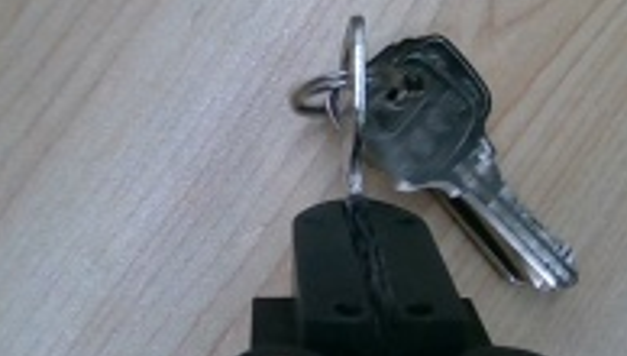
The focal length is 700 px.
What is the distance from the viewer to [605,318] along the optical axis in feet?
0.441

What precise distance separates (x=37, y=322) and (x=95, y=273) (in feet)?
0.047

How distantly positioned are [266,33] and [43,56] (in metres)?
0.044

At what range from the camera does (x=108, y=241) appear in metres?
0.133

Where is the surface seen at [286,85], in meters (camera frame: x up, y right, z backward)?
(0.018, -0.006, -0.138)

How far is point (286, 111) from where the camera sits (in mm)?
137

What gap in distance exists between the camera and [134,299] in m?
0.132

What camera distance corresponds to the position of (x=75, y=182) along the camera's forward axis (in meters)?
0.134

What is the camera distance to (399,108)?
130 millimetres

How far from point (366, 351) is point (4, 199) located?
0.086 m

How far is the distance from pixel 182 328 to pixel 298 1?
0.221 feet

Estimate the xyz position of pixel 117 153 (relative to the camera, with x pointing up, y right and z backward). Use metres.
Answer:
(0.005, -0.038, -0.135)

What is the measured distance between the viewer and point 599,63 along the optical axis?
0.141 m

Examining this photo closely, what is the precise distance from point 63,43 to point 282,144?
48 millimetres

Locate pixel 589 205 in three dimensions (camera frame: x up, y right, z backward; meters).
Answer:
(-0.005, 0.053, -0.137)

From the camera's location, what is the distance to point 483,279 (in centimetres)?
13.5

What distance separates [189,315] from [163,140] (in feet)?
0.112

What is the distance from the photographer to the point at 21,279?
131 mm
